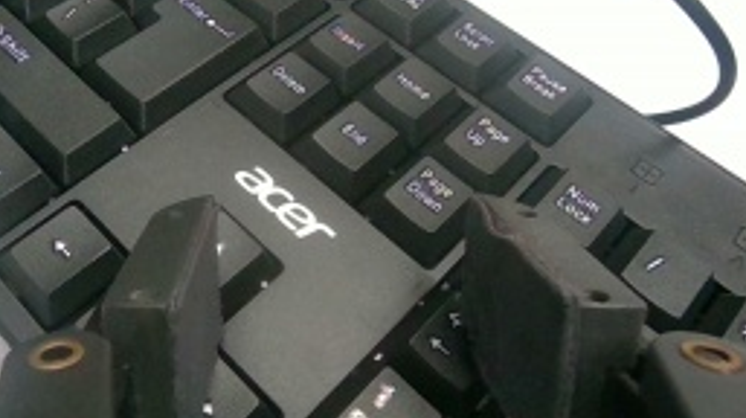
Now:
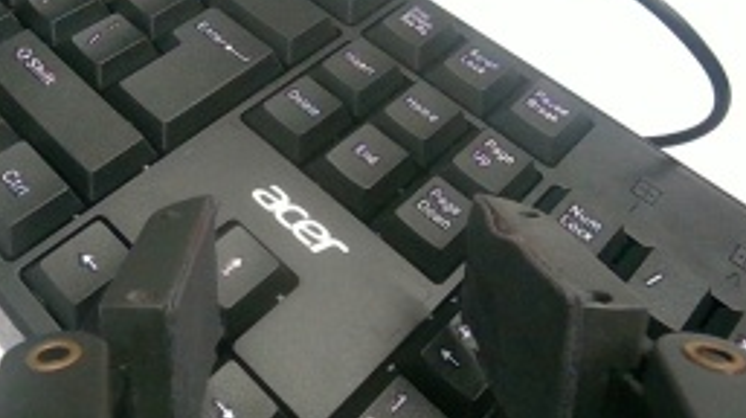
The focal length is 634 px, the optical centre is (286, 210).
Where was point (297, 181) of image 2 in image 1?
[281, 162]
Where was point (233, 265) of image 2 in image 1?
[214, 251]
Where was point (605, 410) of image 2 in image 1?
[602, 405]
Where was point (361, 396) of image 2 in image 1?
[347, 387]
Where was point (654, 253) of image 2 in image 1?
[655, 236]
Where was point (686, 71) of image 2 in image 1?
[690, 43]
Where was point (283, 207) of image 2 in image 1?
[267, 190]
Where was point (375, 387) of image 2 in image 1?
[363, 378]
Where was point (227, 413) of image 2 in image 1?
[207, 407]
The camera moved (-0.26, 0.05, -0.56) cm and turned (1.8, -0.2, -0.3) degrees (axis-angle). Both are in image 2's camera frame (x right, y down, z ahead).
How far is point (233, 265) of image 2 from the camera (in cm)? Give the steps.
Same point in image 1: (214, 251)
Lens distortion: small
Corrected for the turn = (214, 251) rotated by (-1.8, 0.2, 0.3) degrees = (216, 271)
Disparity in x = 216 - 233 = -17 px
Pixels from centre = 216 - 286 = -70 px
Depth = (focal length × move right - pixels from centre × move ahead) / disparity = (634 × (-0.26) - (-70) × (-0.56)) / (-17) = (-164.84 - 39.2) / (-17) = -204.04 / (-17) = 12.0 cm
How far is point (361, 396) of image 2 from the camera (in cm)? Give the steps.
Same point in image 1: (347, 387)
Lens distortion: small
Corrected for the turn = (347, 387) rotated by (-1.8, 0.2, 0.3) degrees = (349, 409)
Disparity in y = 409 - 396 = 13 px
Pixels from centre = 409 - 210 = 199 px
Depth = (focal length × move down - pixels from centre × move ahead) / disparity = (634 × 0.05 - 199 × (-0.56)) / 13 = (31.7 - (-111.44)) / 13 = 143.14 / 13 = 11.0 cm
